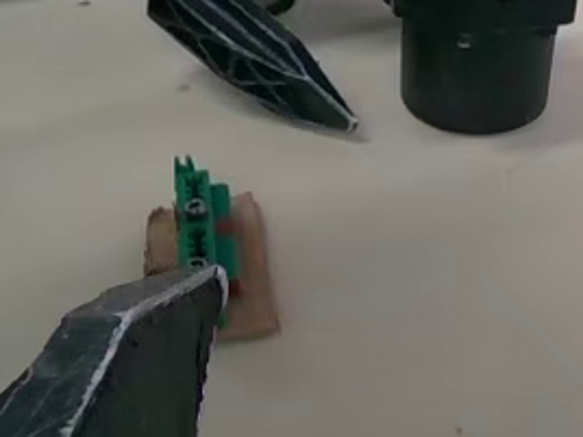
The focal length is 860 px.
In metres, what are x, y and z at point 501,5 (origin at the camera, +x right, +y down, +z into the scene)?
(0.057, -0.058, 0.225)

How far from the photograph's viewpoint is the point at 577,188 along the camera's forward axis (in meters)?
0.234

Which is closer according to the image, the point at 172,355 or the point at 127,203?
the point at 172,355

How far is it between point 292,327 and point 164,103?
4.18 inches

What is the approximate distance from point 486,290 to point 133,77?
0.484 feet

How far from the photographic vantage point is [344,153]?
0.836 ft

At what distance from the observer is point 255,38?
0.267m

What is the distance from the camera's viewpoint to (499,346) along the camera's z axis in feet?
0.631

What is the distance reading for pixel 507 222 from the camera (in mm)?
225

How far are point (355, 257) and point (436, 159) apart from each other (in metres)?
0.047

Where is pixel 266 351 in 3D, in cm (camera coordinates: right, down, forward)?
(-0.5, 3.0, 19.9)

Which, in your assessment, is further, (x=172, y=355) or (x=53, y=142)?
(x=53, y=142)

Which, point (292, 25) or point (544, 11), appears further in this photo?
point (292, 25)

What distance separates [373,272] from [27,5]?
0.644 feet

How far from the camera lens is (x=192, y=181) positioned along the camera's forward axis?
8.99 inches

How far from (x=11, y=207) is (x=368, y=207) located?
0.097 m

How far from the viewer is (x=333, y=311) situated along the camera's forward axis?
207 millimetres

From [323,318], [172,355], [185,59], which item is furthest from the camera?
[185,59]

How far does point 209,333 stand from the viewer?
105mm

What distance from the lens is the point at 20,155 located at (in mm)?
267

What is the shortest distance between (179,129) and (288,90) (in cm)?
3.5

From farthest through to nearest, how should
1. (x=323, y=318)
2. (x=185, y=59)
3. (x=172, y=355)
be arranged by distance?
(x=185, y=59) → (x=323, y=318) → (x=172, y=355)

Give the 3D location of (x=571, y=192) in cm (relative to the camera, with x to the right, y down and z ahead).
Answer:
(7.9, -0.7, 23.3)
